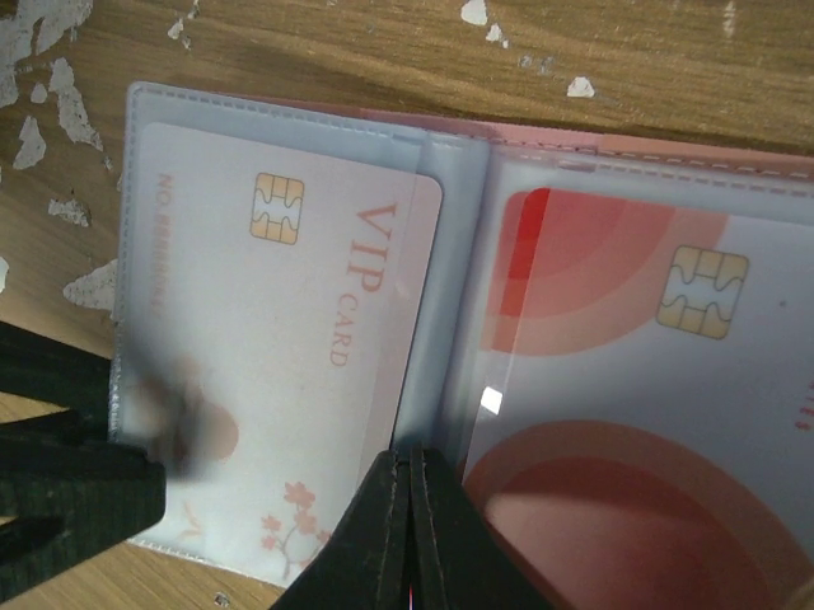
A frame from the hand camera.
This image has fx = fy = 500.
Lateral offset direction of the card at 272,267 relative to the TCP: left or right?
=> Left
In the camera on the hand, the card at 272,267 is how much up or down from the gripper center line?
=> Up by 1.5in
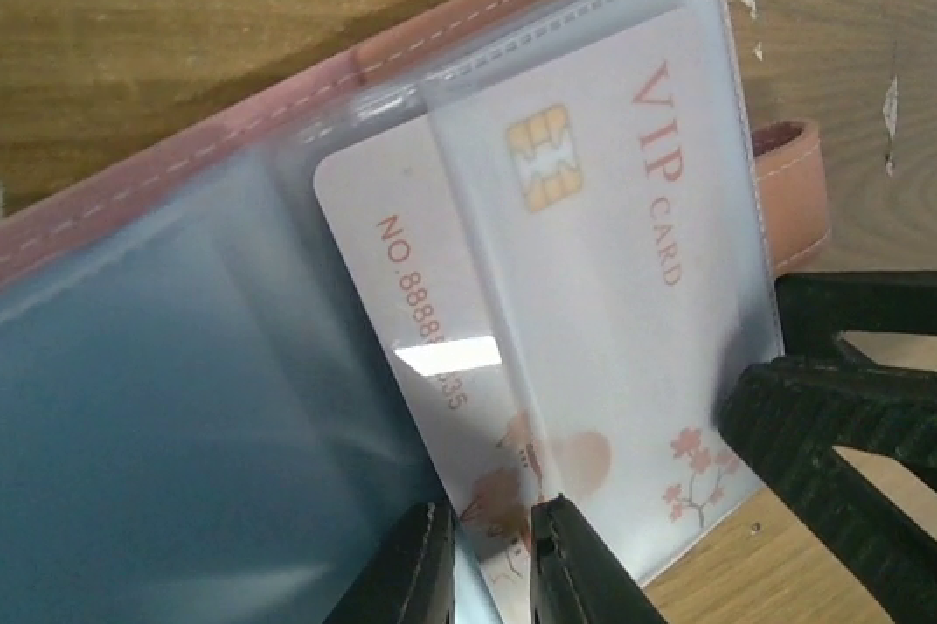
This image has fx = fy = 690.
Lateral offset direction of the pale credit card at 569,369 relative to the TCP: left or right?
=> Right
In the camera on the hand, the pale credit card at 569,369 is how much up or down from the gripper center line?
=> Up by 0.9in
